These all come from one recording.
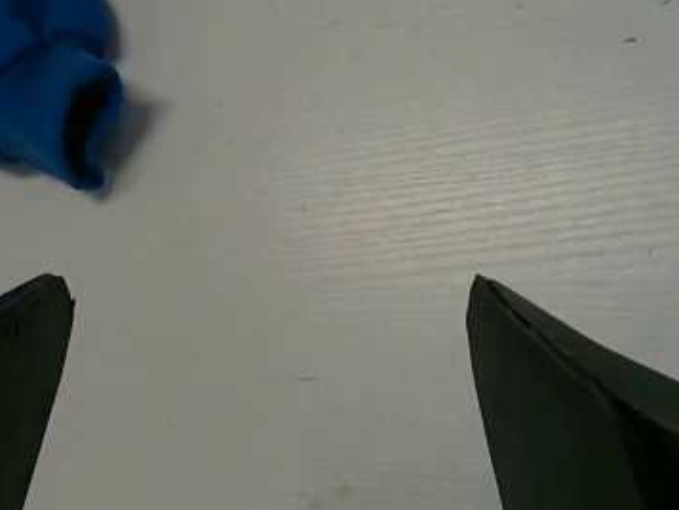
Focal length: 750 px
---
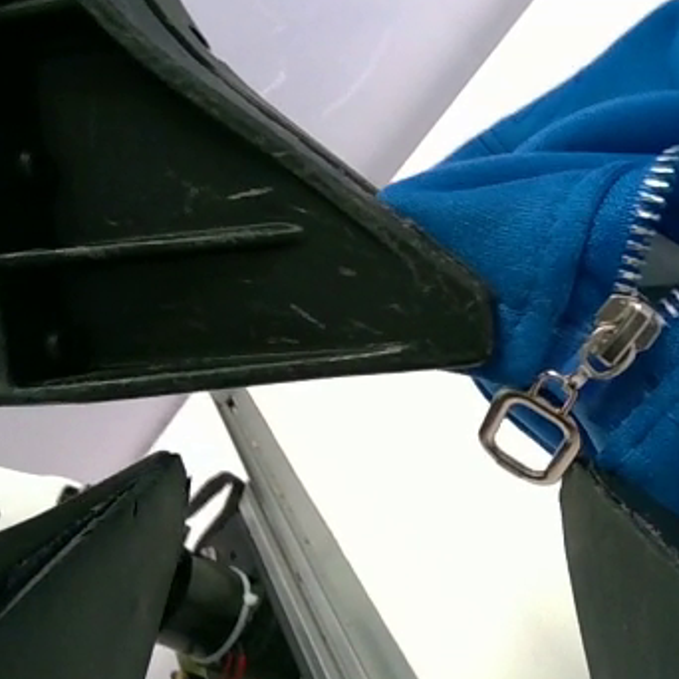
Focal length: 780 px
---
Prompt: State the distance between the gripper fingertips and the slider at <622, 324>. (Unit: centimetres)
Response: 5.5

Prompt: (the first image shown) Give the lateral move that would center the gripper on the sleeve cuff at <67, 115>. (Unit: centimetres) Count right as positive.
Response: -11.7

